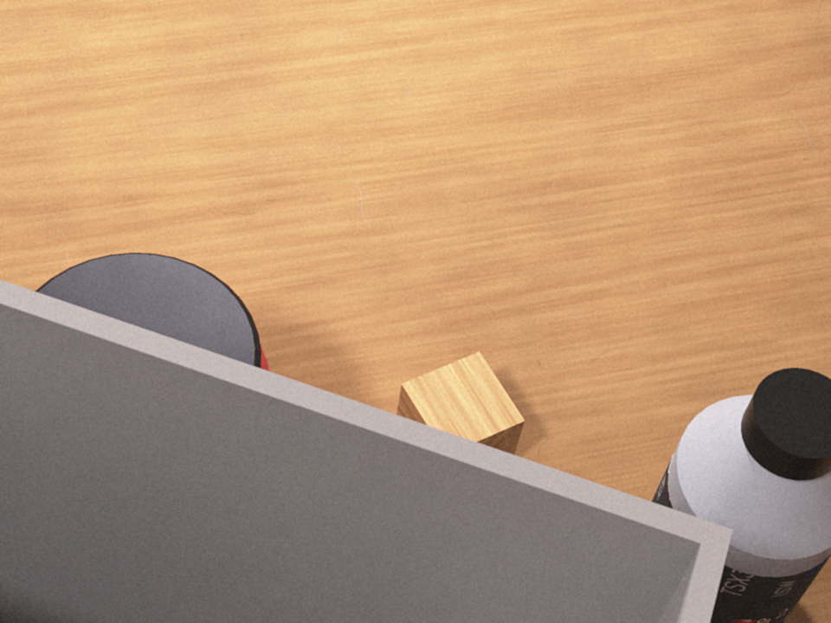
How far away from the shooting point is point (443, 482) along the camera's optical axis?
1.090ft

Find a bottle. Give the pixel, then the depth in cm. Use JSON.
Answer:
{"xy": [761, 491], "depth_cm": 46.5}

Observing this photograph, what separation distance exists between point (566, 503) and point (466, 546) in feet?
0.120

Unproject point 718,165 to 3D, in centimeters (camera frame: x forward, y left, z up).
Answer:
(66.7, -12.5, 6.0)

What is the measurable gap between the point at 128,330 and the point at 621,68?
1.326ft

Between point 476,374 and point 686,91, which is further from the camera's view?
point 686,91

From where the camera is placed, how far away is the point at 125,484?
15.04 inches

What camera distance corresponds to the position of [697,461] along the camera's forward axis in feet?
1.574

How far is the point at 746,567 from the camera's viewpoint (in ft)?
1.570

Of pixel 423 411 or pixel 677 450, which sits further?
pixel 423 411

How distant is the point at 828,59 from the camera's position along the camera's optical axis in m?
0.709

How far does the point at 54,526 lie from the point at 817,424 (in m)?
0.212

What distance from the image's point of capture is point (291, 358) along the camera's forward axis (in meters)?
0.594

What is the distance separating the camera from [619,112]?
67.9 centimetres

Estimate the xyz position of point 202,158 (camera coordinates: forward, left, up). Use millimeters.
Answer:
(643, 85, 61)

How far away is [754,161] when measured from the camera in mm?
671

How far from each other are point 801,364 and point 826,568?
0.280 ft

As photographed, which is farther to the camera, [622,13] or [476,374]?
[622,13]
